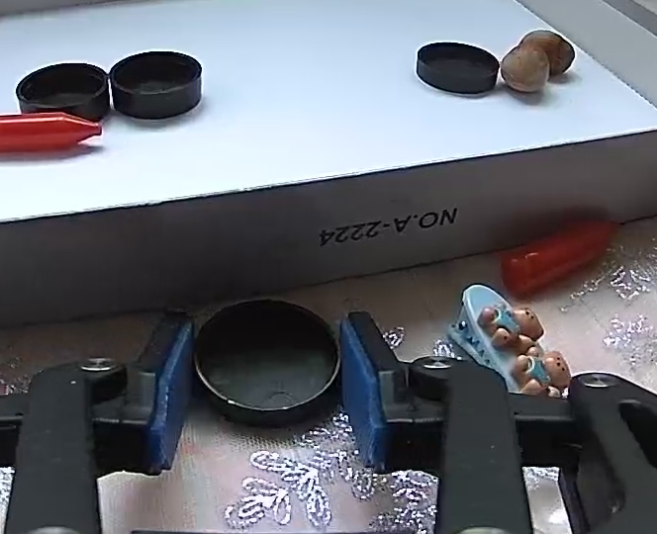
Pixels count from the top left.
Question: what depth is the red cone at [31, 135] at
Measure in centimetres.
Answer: about 22.6 cm

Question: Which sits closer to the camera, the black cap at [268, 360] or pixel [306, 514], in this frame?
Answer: pixel [306, 514]

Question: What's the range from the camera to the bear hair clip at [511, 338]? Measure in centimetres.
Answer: about 16.8 cm

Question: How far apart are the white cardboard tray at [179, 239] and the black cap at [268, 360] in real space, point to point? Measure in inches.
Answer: about 1.4 in

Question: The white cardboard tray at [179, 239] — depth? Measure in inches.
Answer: about 6.7 in

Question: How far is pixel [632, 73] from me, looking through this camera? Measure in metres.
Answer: about 0.291 m

